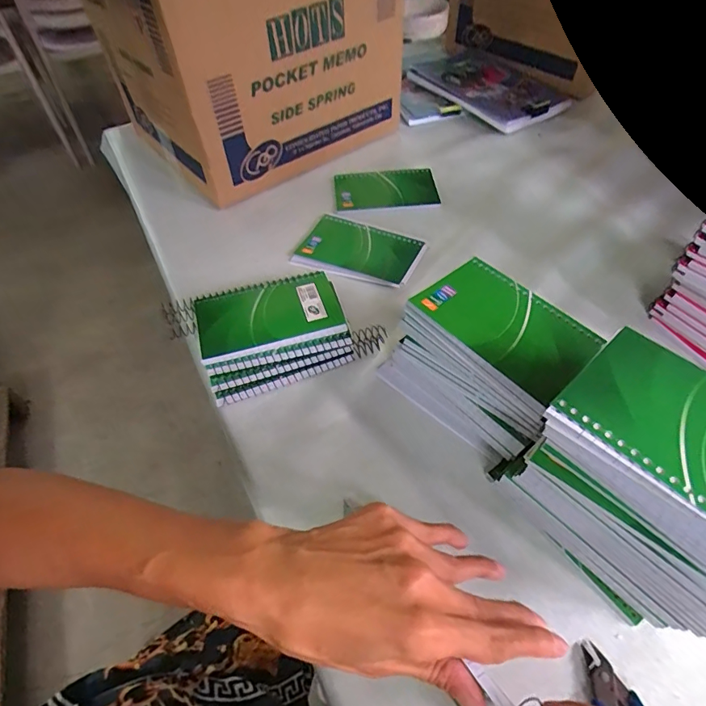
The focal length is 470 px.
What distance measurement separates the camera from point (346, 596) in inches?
8.43

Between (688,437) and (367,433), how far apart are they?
22.3cm

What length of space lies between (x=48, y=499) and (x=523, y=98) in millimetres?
814

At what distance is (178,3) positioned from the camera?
41.4cm

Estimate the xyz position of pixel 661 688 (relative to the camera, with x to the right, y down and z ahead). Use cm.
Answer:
(18.7, 20.4, 28.3)

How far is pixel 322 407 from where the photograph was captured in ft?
1.328

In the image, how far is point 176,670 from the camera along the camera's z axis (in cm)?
43.2

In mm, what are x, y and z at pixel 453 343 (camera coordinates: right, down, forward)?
(74, -7, 342)

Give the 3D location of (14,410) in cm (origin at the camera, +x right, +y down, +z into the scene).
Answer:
(-102.4, 17.5, 141.2)

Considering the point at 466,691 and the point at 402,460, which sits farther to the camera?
the point at 402,460

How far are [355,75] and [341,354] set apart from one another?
0.402 metres

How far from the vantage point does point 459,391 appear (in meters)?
0.363

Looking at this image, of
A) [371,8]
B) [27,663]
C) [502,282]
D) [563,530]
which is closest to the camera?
[563,530]

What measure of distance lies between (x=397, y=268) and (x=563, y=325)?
222mm

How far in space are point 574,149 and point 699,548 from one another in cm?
61.4

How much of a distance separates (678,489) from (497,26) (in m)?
0.873

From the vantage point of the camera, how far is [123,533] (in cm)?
25.6

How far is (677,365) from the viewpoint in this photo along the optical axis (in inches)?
10.05

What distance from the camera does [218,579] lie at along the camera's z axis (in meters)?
0.222

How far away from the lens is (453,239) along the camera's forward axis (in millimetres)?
547

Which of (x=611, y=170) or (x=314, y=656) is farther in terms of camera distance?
(x=611, y=170)

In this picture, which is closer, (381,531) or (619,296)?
(381,531)

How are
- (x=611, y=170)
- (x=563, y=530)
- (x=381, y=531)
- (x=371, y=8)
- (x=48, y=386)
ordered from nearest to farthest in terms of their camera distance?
(x=381, y=531), (x=563, y=530), (x=371, y=8), (x=611, y=170), (x=48, y=386)
